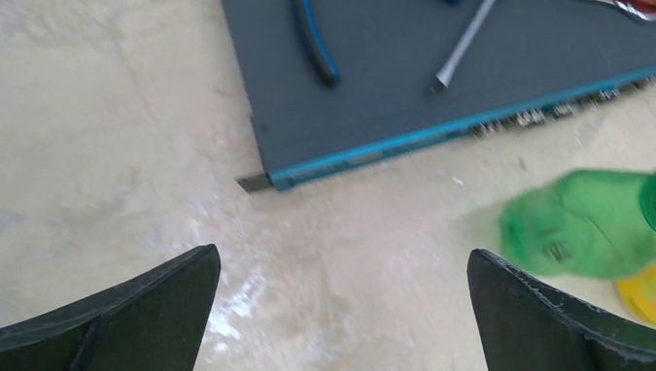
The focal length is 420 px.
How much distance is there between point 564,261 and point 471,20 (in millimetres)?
176

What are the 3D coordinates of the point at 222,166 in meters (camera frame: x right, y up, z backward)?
(-0.077, 0.014, -0.316)

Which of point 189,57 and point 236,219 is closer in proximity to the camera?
point 236,219

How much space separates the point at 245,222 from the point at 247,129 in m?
0.071

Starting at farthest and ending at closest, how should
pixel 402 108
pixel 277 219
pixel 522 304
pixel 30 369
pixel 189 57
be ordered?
pixel 189 57
pixel 277 219
pixel 402 108
pixel 522 304
pixel 30 369

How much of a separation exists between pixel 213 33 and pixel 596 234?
302 millimetres

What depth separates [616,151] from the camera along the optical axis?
0.313 m

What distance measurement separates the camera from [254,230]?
1.003ft

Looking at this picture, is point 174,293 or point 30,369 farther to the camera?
point 174,293

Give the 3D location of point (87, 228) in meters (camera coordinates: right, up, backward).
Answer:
(-0.168, -0.030, -0.308)

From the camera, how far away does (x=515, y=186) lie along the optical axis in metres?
0.309

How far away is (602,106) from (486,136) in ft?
0.336

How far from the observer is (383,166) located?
0.314m

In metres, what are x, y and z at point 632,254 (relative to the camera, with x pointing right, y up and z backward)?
(0.144, -0.033, -0.185)

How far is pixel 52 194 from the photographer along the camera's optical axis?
0.314m

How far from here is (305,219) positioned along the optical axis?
30.7cm

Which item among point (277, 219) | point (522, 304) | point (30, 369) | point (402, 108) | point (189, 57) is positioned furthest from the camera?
point (189, 57)

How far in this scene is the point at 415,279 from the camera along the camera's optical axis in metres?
0.296

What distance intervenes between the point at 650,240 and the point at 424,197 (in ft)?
0.510

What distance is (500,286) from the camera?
111mm

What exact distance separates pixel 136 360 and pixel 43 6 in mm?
357

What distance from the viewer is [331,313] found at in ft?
0.959
